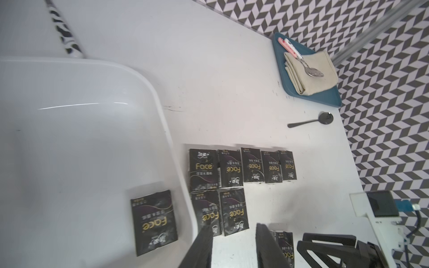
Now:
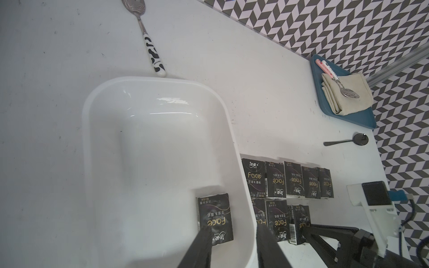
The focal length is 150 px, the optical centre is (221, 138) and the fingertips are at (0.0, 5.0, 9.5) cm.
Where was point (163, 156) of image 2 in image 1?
[84, 155]
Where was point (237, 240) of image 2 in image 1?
[181, 240]
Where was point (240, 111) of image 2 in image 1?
[188, 97]
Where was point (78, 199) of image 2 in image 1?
out of view
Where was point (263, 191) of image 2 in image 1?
[216, 181]
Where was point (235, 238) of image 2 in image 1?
[179, 237]
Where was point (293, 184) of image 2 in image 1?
[251, 170]
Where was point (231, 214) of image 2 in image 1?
[175, 212]
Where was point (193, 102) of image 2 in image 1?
[117, 89]
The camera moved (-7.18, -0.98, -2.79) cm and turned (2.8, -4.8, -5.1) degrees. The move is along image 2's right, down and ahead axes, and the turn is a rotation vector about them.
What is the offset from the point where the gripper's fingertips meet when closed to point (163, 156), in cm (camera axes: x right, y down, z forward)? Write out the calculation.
Match in image 1: (84, 155)
Lens distortion: small
Corrected for the turn = (84, 155) rotated by (-2.8, 4.8, 5.1) degrees = (104, 150)
Parallax in x = 104 - 163 = -59 px
Pixels from centre = 104 - 221 = -117 px
Depth = (focal length × move right - pixels from centre × move ahead) / parallax = (150 × (-7.18) - (-117) × (-2.79)) / (-59) = (-1077 - 326.43) / (-59) = -1403.43 / (-59) = 23.8 cm
Right of the camera ≈ -9.3 cm
Down from the camera ≈ 2.6 cm
From the fingertips = (right, down, depth) - fingertips = (-9.3, 2.6, 23.8) - (0.0, 5.0, 9.5) = (-9.3, -2.4, 14.3) cm
Would closing now pinch that exact spot? no
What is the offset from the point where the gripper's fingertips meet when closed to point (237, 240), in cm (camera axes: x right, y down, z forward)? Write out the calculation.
Match in image 1: (181, 240)
Lens distortion: small
Corrected for the turn = (181, 240) rotated by (-2.8, 4.8, 5.1) degrees = (184, 245)
Parallax in x = 184 - 237 = -53 px
Pixels from centre = 184 - 221 = -37 px
Depth = (focal length × move right - pixels from centre × move ahead) / parallax = (150 × (-7.18) - (-37) × (-2.79)) / (-53) = (-1077 - 103.23) / (-53) = -1180.23 / (-53) = 22.3 cm
Right of the camera ≈ 2.3 cm
Down from the camera ≈ 14.1 cm
From the fingertips = (right, down, depth) - fingertips = (2.3, 14.1, 22.3) - (0.0, 5.0, 9.5) = (2.3, 9.1, 12.8) cm
Would closing now pinch that exact spot? no
